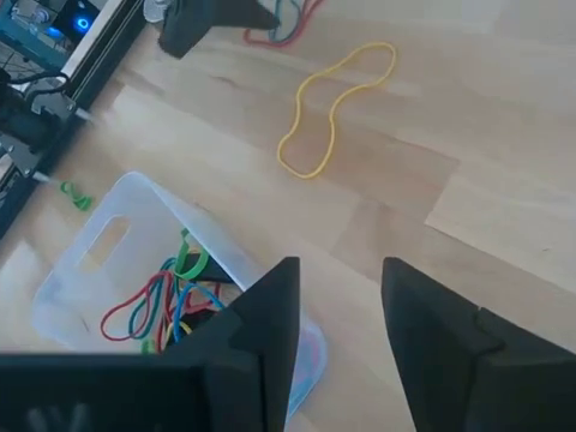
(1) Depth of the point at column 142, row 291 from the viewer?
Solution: 353 millimetres
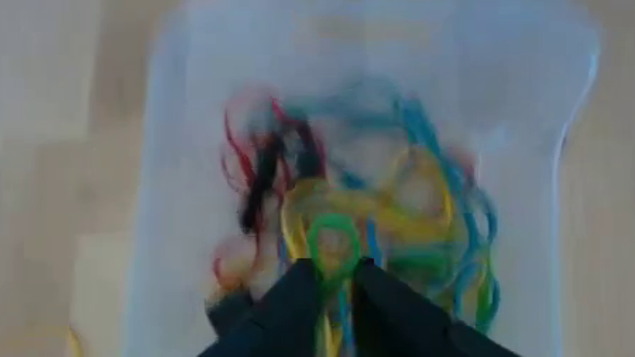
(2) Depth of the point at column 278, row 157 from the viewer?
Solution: 201 millimetres
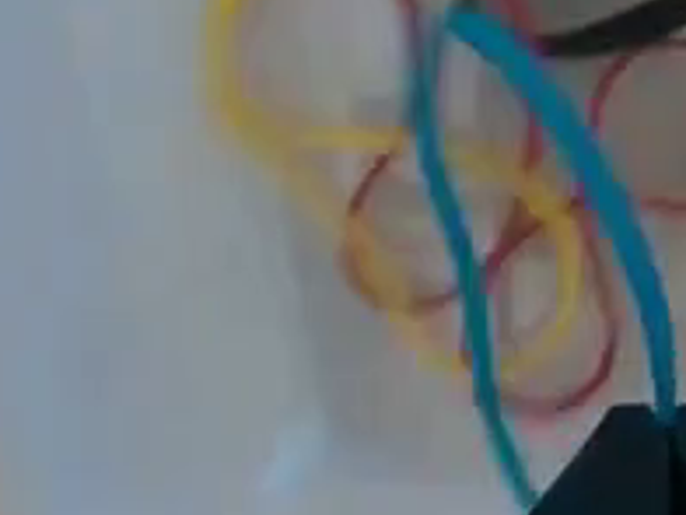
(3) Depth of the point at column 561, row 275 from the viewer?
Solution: 193 millimetres
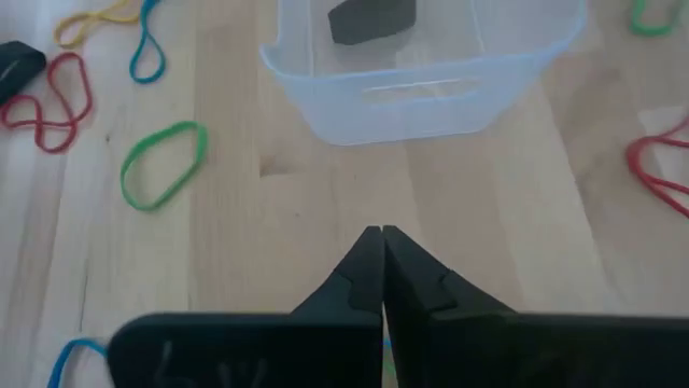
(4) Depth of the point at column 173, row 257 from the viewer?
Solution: 212 millimetres
